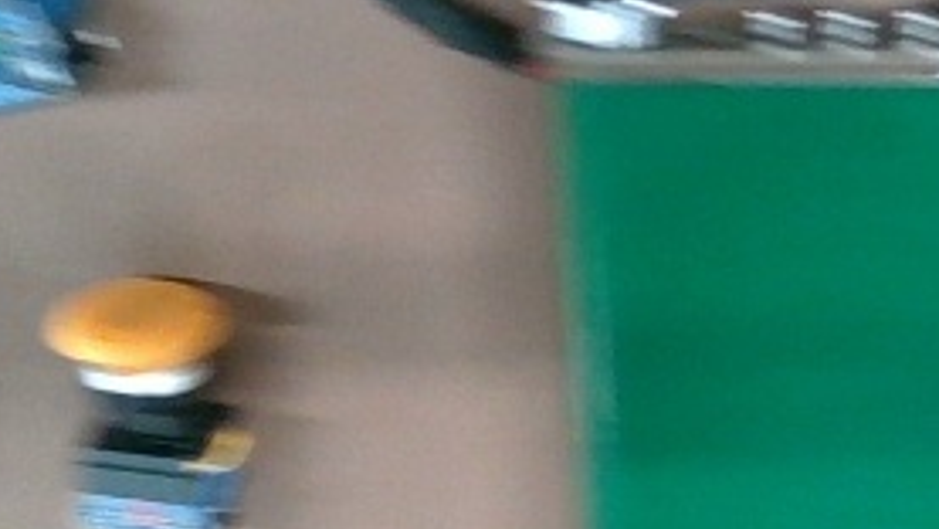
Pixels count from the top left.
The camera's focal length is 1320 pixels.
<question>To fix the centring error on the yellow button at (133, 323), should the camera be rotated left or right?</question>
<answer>left</answer>
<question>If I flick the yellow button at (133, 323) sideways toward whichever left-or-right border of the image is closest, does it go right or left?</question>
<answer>left</answer>
